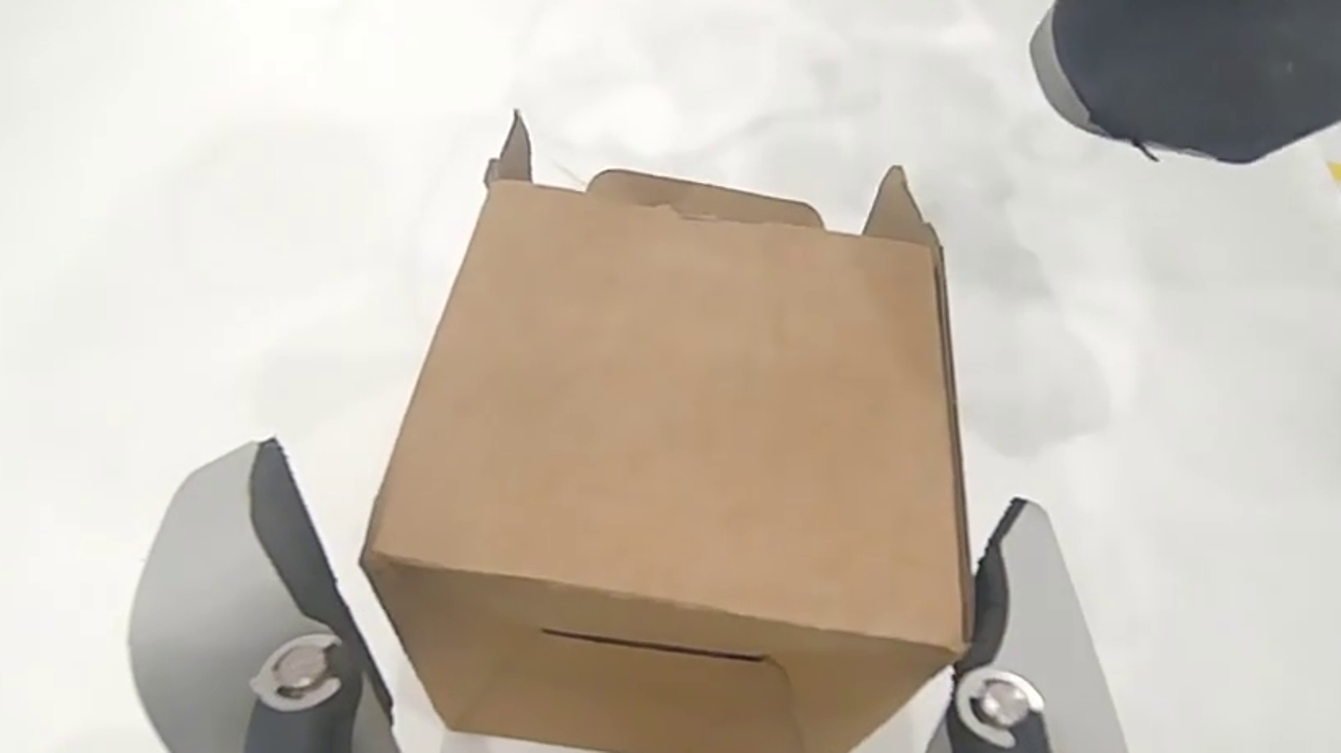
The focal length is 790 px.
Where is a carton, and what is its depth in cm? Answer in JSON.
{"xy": [690, 436], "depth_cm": 11.4}
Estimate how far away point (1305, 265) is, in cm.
28.5
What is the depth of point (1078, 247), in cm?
27.6
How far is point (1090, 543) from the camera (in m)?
0.21
